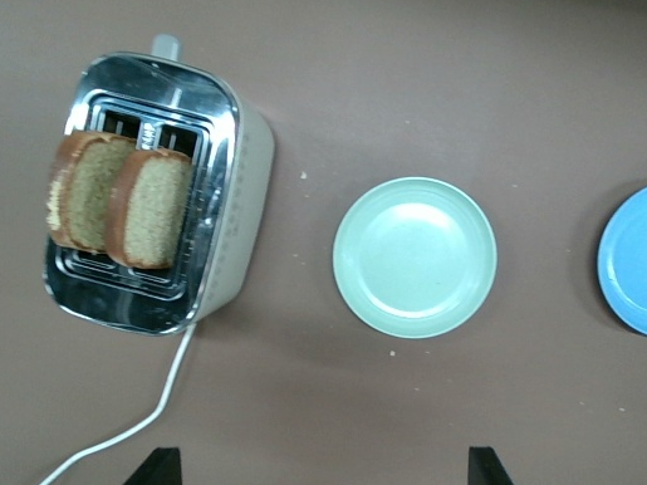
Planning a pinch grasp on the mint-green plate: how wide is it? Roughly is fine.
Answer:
about 20 cm
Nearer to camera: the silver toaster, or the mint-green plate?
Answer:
the silver toaster
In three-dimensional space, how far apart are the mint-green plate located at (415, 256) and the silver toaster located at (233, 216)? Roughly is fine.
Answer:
about 24 cm
